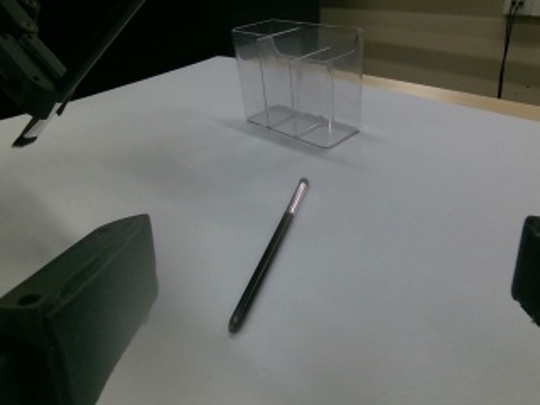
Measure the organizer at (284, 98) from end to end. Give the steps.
Real size ~ 12.3 cm
Edges: (297, 22), (297, 137)
Apparent size = 137 - 22 = 115 px
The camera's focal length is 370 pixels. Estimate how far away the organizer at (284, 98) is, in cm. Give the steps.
Depth = focal length * real size / apparent size = 370 * 12.3 / 115 = 39.6 cm
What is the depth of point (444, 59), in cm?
144.0
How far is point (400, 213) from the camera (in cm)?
27.2
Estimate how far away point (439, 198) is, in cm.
28.5
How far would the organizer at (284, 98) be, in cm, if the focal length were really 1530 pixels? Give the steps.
Depth = focal length * real size / apparent size = 1530 * 12.3 / 115 = 163.6 cm
